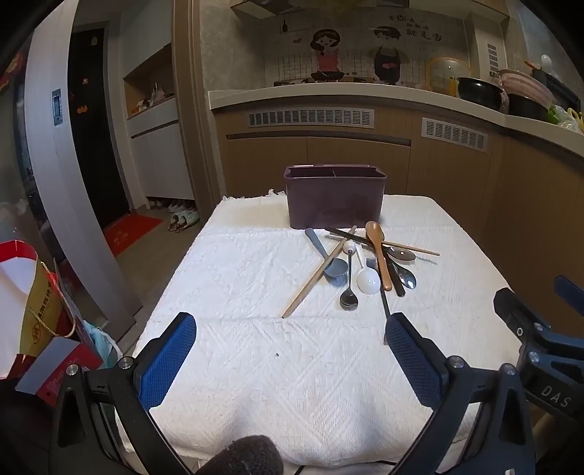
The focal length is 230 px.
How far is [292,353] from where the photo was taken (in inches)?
9.06

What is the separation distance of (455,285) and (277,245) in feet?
1.039

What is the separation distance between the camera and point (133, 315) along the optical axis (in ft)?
2.860

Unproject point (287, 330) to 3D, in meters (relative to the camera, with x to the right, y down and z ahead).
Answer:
(-0.004, 0.098, 0.256)

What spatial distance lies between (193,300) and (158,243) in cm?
141.9

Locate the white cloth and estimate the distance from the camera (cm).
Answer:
[256, 329], 25.8 cm

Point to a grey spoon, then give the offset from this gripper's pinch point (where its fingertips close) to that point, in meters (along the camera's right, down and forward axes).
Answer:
(336,268), offset (0.067, -0.006, 0.192)

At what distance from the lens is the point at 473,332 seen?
21.2cm

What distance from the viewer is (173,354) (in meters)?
0.080

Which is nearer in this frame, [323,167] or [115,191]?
[323,167]

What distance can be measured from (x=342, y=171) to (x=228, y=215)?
278 millimetres

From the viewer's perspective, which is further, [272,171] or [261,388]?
[272,171]

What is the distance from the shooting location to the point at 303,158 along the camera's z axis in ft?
3.176

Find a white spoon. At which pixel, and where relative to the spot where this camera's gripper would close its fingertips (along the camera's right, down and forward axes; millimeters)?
[368,280], offset (111, 10, 177)

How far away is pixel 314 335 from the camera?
248mm

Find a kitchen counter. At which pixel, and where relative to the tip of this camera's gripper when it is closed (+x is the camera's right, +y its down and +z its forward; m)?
[329,91], offset (0.150, -0.653, 0.592)

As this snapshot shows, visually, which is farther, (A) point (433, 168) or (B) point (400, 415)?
(A) point (433, 168)

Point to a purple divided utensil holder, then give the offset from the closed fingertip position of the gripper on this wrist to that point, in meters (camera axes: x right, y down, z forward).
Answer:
(335, 201), offset (0.082, -0.122, 0.272)

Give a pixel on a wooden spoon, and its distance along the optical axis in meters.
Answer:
(378, 252), 0.343 meters

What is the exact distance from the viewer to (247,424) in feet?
0.536

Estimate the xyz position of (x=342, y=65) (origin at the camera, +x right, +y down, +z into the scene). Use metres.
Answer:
(0.327, -1.161, 1.052)

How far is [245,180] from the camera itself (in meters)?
1.176

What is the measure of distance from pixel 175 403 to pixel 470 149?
1096 millimetres
